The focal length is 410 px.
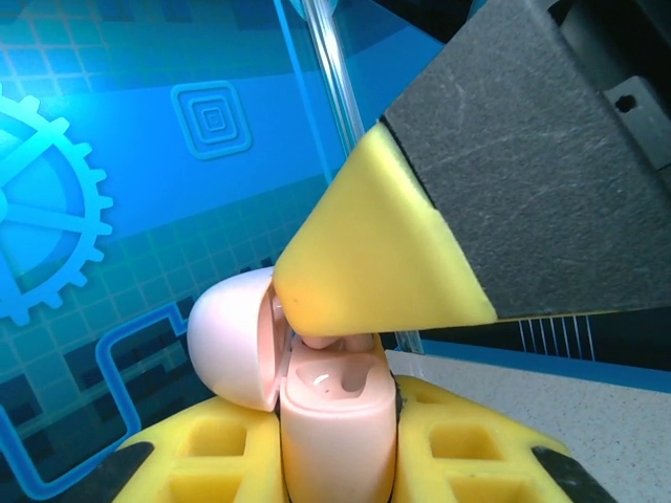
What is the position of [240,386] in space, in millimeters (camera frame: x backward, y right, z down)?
(-70, -16, 23)

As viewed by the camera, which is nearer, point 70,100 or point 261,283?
point 261,283

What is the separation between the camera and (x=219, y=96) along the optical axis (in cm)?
64.9

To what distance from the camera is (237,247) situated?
0.66m

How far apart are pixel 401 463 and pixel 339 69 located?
0.81 m

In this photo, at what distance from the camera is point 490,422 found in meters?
0.07

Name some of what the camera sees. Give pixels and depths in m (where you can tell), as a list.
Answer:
- pink charging case (336, 420): 0.064 m
- pale earbud (333, 342)

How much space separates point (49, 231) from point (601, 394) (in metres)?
0.76

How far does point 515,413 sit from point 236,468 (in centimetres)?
63.2

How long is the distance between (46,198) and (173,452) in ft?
1.78

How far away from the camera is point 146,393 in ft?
1.81

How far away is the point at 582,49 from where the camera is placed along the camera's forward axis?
2.85 inches

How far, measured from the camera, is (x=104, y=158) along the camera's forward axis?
533mm

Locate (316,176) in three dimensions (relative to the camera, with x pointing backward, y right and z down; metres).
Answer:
(-0.779, -0.037, -0.142)

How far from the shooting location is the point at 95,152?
52.7cm

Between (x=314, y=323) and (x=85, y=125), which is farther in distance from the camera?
(x=85, y=125)

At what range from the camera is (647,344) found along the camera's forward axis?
60.3 centimetres

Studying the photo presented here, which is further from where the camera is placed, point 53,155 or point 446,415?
point 53,155
